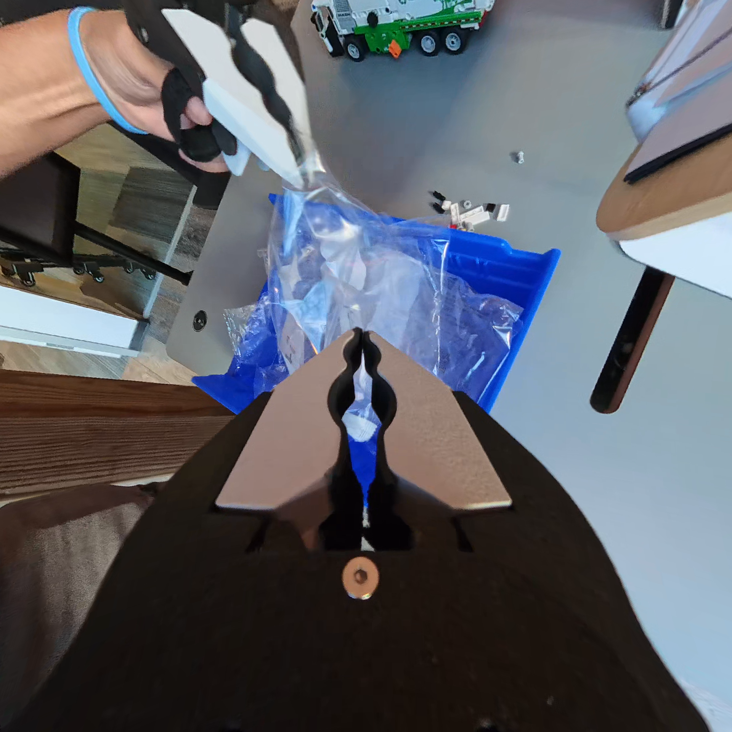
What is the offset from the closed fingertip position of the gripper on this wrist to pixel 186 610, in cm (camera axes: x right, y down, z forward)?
(-2.6, 5.2, -10.6)

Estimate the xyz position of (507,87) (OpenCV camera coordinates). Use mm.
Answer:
(154, -304, 334)

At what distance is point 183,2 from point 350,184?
0.257 metres

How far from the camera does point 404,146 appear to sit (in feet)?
1.245

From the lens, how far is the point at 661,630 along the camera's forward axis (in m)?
0.221

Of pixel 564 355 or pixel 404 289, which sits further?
pixel 564 355

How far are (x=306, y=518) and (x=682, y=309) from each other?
1.072 ft

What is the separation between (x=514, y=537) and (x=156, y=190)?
2706 mm

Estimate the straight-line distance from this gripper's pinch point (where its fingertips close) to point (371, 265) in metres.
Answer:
0.039

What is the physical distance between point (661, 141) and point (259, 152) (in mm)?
204

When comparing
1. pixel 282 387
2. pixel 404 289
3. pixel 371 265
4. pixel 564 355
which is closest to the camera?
pixel 282 387

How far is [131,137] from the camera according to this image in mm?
609

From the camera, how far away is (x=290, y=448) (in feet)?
0.252

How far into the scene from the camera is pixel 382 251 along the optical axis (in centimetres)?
17.0

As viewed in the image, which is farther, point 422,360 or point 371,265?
point 422,360

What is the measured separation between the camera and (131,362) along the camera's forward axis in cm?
185.5

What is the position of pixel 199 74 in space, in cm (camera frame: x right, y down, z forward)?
(-8.5, -14.8, 15.6)

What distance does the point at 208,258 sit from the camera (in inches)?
20.11

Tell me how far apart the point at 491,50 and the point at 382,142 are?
0.149 m

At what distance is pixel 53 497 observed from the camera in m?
0.318

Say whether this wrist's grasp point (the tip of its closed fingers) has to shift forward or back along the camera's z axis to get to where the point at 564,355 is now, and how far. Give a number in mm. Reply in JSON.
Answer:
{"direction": "forward", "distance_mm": 122}

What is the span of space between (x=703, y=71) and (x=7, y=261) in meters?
2.260

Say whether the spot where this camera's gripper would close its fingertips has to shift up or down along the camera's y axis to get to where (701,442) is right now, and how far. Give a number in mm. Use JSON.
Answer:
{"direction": "down", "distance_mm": 72}

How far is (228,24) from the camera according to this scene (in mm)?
184

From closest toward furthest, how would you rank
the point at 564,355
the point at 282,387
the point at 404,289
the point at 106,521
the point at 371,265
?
1. the point at 282,387
2. the point at 371,265
3. the point at 404,289
4. the point at 564,355
5. the point at 106,521

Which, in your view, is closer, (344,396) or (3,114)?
(344,396)

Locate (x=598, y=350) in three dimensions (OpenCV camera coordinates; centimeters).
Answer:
(20.0, -1.4, 26.3)
